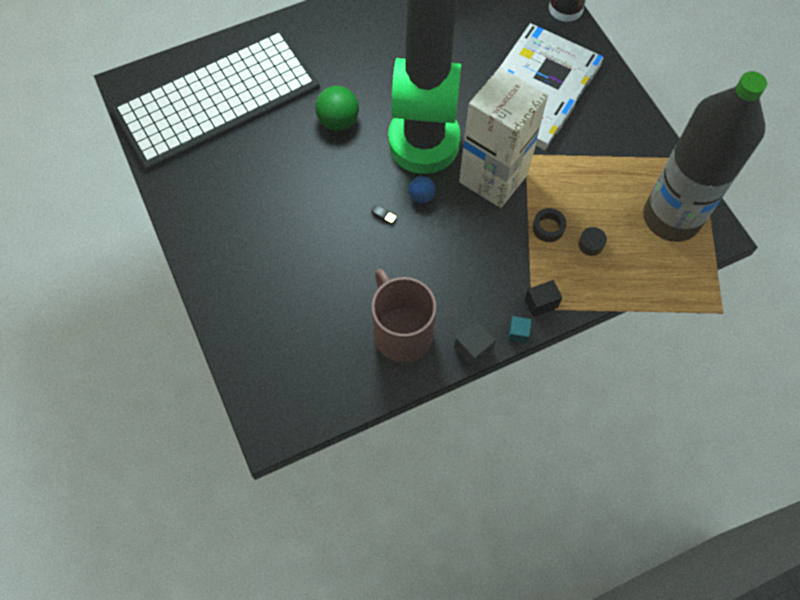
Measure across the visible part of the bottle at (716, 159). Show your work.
Actual span ~ 8.6 cm
Opposite edges: (681, 136), (737, 174)
Span in pixels = sqrt((737 - 681)**2 + (174 - 136)**2) = 68 px
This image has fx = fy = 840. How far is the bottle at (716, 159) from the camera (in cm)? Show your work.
Depth = focal length * actual span / span in pixels = 840 * 8.6 / 68 = 106.2 cm
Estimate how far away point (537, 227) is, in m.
1.212
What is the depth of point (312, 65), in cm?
135.3
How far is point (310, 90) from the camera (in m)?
1.323
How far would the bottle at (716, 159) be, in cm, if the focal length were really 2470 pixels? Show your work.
Depth = focal length * actual span / span in pixels = 2470 * 8.6 / 68 = 312.4 cm
